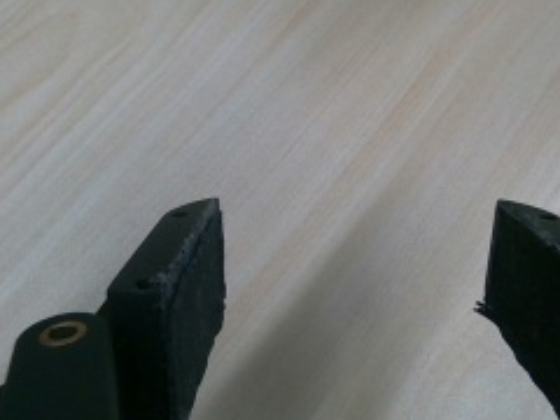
1. Is pixel (481, 26) at less than 12 cm from the camera? (yes/no)
no
2. For this image, determine the depth of pixel (472, 115). Answer in centimetres. Leave out the unit.
17.1
3. For this image, determine the depth of pixel (372, 218). Answer in centimetres. Leave out the unit.
15.8
